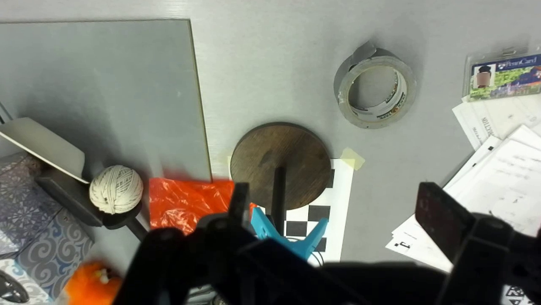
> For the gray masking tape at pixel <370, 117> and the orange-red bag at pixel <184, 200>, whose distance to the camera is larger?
orange-red bag
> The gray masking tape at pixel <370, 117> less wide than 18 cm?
Yes.
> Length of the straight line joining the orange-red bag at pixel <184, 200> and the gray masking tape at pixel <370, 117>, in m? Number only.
0.34
